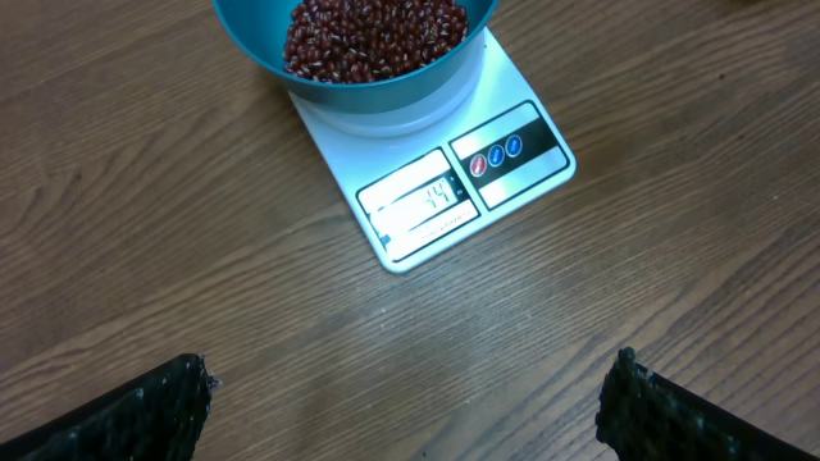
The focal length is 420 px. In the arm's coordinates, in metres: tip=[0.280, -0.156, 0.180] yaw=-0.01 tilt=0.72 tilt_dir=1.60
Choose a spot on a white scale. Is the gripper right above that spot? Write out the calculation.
White scale: pixel (440, 164)
Going straight down, the gripper lands at: (418, 358)
Gap right in the image ≈ 0.015 m
Gap up in the image ≈ 0.127 m
Image right, in the arm's axes = (cos(yaw), sin(yaw)) = (cos(-0.01), sin(-0.01)) = (1.000, -0.010)
Image up, in the arm's axes = (-sin(yaw), cos(yaw)) = (0.010, 1.000)
Move = gap right · image right + gap up · image up = 0.015 · (1.000, -0.010) + 0.127 · (0.010, 1.000) = (0.016, 0.127) m
Goal = tip + move = (0.280, -0.156) + (0.016, 0.127) = (0.296, -0.029) m
Distance to move = √(0.016² + 0.127²) = 0.128 m
Lined up (within 0.02 m)? 0.128 ≥ 0.02, so no
